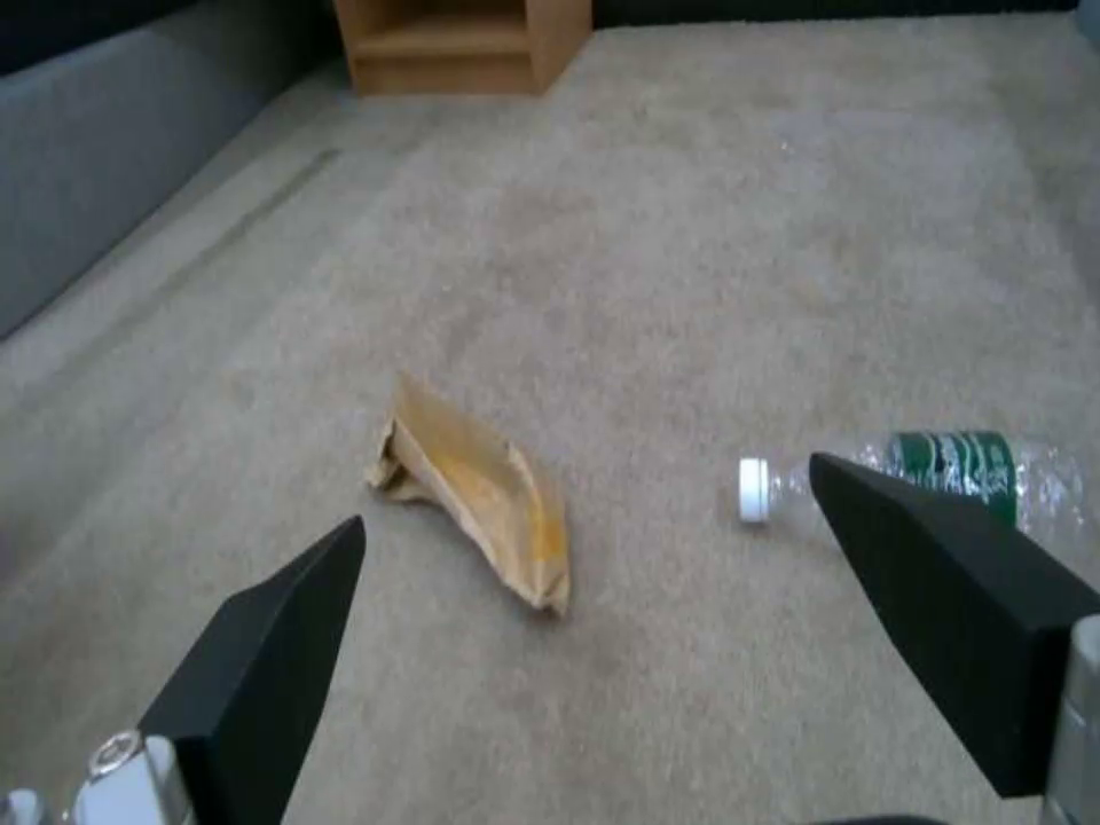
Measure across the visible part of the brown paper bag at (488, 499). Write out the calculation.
Real size ≈ 15.0 cm
Opposite edges: (386, 424), (570, 560)
Size in pixels = √((570 − 386)² + (560 − 424)²) = 229 px
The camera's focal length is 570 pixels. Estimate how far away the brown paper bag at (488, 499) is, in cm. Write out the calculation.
Distance from the camera = focal length × real size / size in pixels = 570 × 15.0 / 229 = 37.3 cm
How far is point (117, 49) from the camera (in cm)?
75.4
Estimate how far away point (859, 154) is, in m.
0.684
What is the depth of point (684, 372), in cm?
47.4
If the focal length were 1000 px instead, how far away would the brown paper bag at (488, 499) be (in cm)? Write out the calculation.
Distance from the camera = focal length × real size / size in pixels = 1000 × 15.0 / 229 = 65.5 cm
